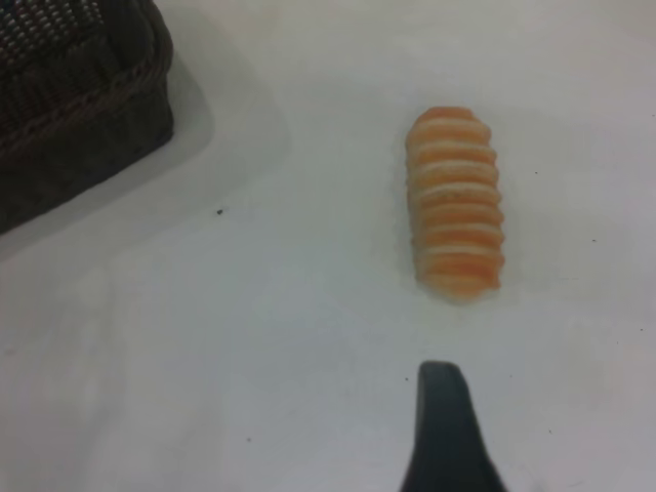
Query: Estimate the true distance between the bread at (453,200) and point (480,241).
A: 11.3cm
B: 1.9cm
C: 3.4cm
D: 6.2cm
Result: C
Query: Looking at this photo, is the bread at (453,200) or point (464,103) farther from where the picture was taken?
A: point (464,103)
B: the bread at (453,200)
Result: A
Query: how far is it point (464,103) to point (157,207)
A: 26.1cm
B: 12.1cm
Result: A
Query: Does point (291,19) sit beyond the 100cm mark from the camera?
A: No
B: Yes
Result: A
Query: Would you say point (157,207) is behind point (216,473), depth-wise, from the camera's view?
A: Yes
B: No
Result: A
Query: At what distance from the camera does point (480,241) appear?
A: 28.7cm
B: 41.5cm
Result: B
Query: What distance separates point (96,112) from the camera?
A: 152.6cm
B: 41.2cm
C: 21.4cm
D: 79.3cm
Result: B
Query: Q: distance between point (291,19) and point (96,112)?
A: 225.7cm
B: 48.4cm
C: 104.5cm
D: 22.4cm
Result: D
